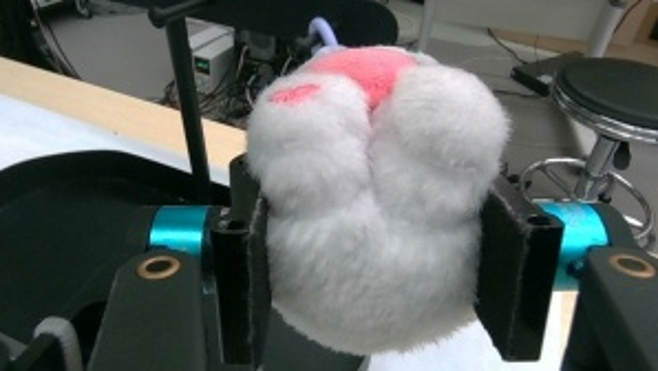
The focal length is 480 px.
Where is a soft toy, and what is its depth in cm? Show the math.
Pixel: (380, 126)
Opposite edges: (256, 178), (477, 219)
Size in the image = sqrt((477 - 256)^2 + (219 - 178)^2) = 225 px
True size ≈ 3.9 cm
Distance from the camera = focal length * true size / size in the image = 480 * 3.9 / 225 = 8.3 cm
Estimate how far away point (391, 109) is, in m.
0.08
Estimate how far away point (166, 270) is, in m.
0.07
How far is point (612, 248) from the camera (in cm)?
6.9
